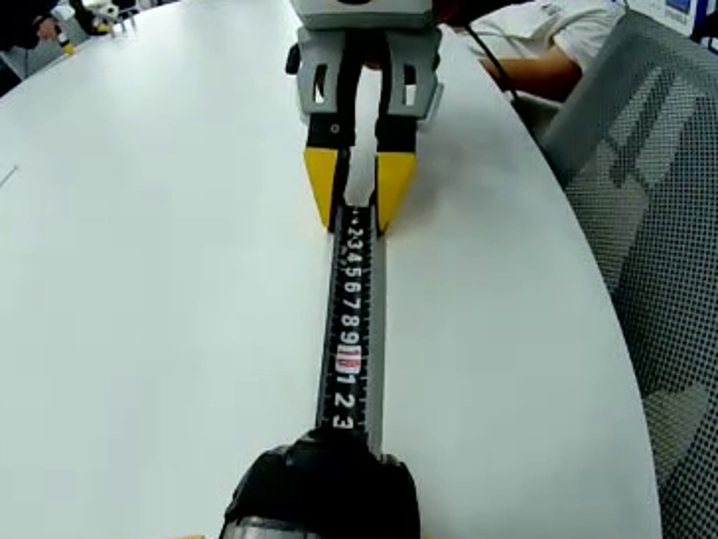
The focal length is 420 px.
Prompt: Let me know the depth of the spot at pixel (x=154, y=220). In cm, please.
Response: Roughly 27.4 cm from the viewpoint.

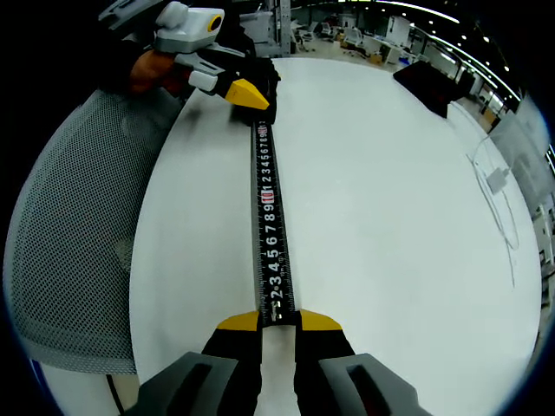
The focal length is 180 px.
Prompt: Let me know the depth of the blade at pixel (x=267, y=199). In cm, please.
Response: Roughly 15.1 cm from the viewpoint.

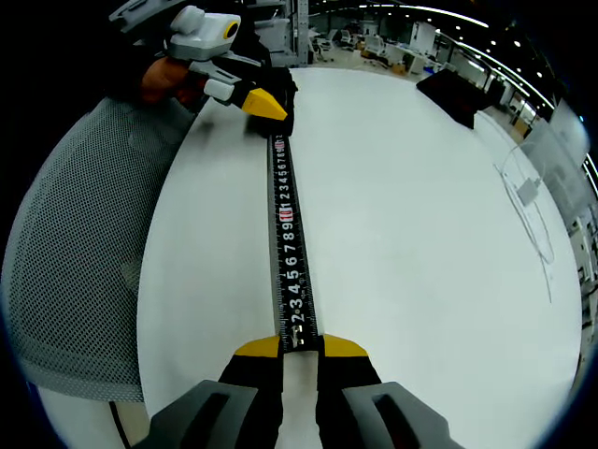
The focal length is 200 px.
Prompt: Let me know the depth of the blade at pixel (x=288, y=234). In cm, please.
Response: Roughly 14.7 cm from the viewpoint.

